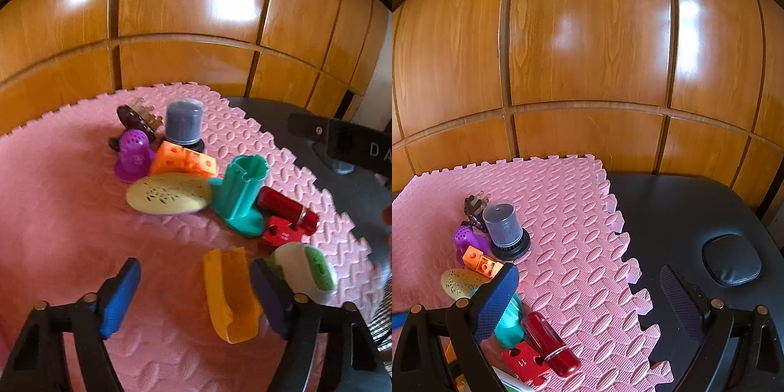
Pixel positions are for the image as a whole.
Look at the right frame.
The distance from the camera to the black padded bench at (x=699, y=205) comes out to 14.5 inches.
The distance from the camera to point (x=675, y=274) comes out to 3.5 inches.
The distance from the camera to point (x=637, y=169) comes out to 20.0 inches.
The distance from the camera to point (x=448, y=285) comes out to 5.8 inches.
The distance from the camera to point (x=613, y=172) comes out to 19.9 inches.
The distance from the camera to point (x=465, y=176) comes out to 15.0 inches.
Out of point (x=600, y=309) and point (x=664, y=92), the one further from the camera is point (x=664, y=92).
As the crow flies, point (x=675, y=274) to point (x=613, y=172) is 17.0 inches.
